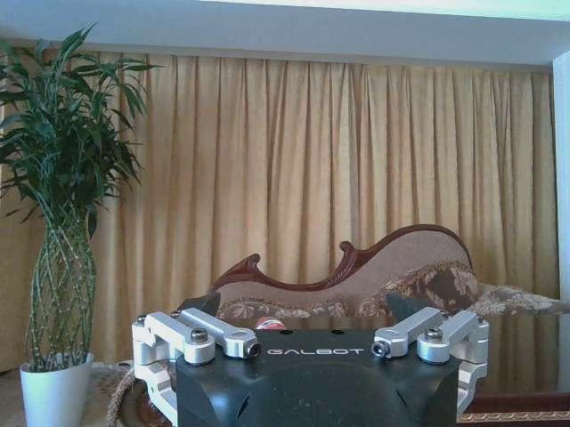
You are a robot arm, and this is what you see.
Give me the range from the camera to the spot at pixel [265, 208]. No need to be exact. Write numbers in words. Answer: Two hundred sixty-four centimetres
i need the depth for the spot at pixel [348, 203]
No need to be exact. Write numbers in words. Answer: Two hundred sixty-seven centimetres
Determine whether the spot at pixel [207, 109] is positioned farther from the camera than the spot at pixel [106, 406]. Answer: Yes
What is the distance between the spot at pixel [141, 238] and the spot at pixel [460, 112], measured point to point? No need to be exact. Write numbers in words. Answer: Two hundred seventy centimetres
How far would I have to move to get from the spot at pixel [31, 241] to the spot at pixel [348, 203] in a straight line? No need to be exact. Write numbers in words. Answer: Two hundred thirty-five centimetres
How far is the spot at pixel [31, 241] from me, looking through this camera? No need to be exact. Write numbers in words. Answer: Two hundred fifty-three centimetres
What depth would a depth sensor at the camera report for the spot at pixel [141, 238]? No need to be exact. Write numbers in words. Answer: Two hundred fifty-five centimetres
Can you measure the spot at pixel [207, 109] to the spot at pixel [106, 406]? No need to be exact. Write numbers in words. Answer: Two hundred six centimetres
